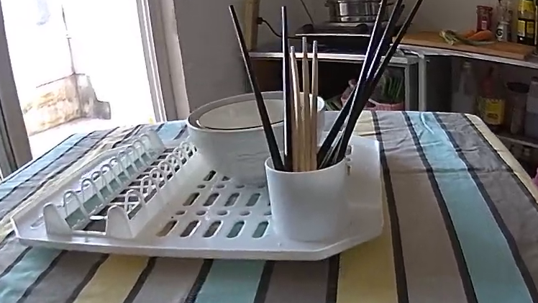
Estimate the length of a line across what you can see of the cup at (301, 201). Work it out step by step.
Physical size ~ 6.3 cm
Opposite edges: (270, 201), (347, 201)
Apparent size = 347 - 270 = 77 px
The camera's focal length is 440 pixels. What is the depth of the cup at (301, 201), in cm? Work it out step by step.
Distance from the camera = focal length * physical size / apparent size = 440 * 6.3 / 77 = 36.0 cm
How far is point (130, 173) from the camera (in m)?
0.551
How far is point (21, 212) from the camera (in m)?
0.462
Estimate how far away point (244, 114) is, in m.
0.527
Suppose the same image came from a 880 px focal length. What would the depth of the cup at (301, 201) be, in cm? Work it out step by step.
Distance from the camera = focal length * physical size / apparent size = 880 * 6.3 / 77 = 72.0 cm
